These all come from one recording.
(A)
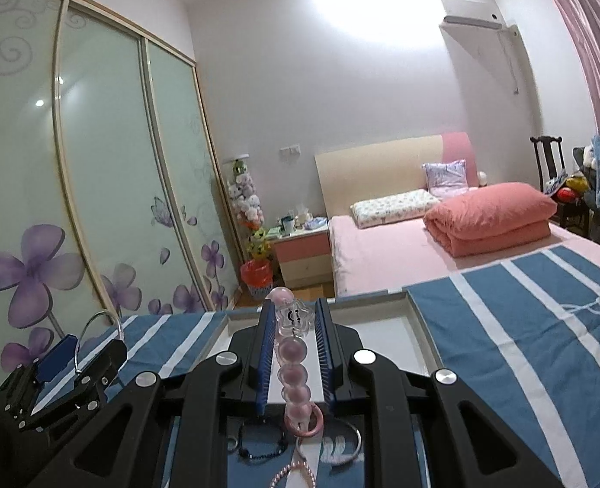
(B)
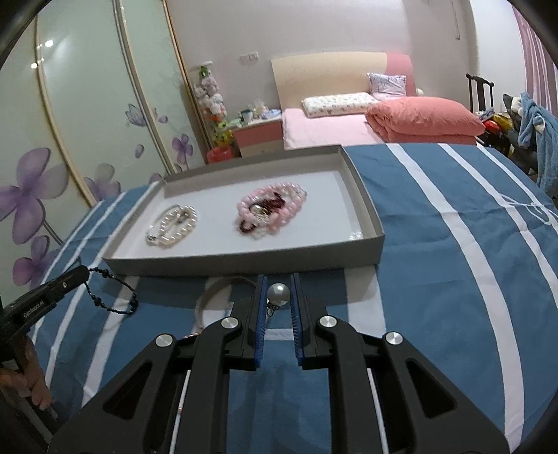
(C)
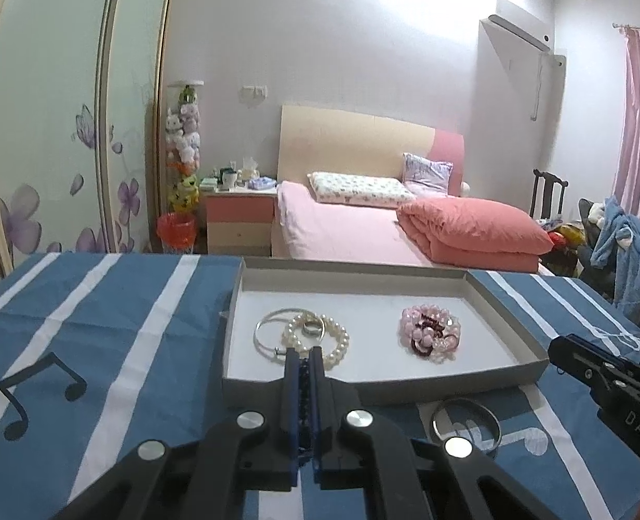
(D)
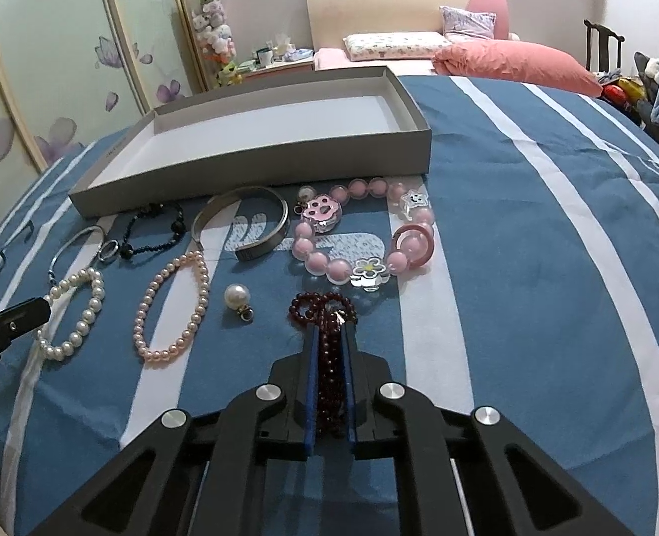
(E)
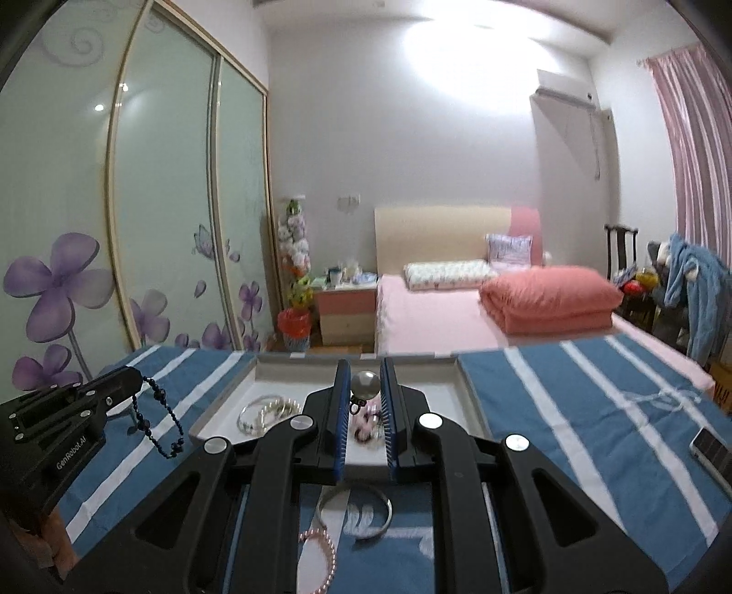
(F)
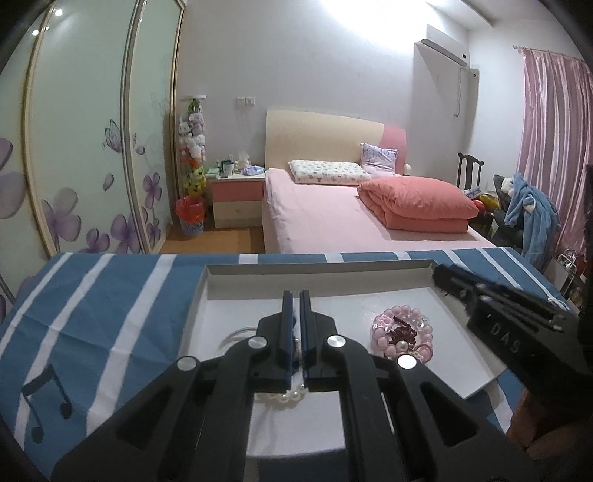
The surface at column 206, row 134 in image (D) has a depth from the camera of 0.3 meters.
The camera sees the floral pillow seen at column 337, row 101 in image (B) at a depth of 1.6 meters.
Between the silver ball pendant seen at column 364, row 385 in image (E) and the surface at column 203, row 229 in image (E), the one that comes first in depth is the silver ball pendant seen at column 364, row 385 in image (E).
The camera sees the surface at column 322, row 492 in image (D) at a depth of 0.1 meters.
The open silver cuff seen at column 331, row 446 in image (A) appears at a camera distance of 0.2 meters.
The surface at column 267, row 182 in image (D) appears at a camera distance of 0.2 meters.
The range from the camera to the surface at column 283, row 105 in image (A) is 2.1 meters.
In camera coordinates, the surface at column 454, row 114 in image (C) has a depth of 2.3 meters.
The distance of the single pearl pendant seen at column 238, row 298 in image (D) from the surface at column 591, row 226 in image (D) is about 0.2 meters.
